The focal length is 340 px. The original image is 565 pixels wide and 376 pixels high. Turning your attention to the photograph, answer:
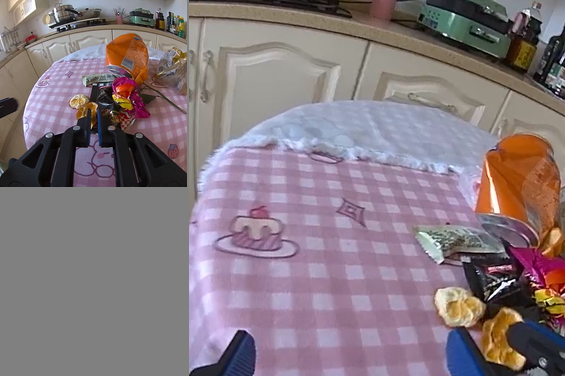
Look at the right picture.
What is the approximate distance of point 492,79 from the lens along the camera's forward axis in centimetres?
84.5

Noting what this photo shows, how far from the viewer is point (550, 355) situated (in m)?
0.152

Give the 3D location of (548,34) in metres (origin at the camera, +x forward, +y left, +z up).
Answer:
(1.266, -0.771, 0.725)

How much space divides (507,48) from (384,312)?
100.2 centimetres

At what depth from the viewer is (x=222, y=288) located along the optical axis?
0.171 meters

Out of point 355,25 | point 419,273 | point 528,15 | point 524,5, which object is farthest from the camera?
point 524,5

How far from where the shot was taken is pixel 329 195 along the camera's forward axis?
27.2cm

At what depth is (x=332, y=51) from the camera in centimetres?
76.6

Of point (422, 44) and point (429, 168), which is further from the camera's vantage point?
point (422, 44)

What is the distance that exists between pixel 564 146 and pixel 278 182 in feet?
3.342

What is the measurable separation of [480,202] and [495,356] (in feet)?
0.421

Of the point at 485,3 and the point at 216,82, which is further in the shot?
the point at 485,3

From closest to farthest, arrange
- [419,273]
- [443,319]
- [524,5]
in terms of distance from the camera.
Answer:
[443,319]
[419,273]
[524,5]

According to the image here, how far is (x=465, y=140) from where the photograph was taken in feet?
1.586

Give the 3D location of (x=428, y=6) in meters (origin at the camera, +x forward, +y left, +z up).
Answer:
(1.017, -0.182, 0.622)

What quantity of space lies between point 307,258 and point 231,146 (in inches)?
6.04

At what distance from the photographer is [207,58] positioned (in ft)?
2.358

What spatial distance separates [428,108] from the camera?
554 mm

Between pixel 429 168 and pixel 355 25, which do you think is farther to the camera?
pixel 355 25

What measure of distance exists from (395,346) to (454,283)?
7.8cm

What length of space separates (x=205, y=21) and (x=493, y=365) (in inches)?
33.91

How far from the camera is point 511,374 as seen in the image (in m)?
0.083

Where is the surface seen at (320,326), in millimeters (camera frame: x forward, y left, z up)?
(170, 31, -75)
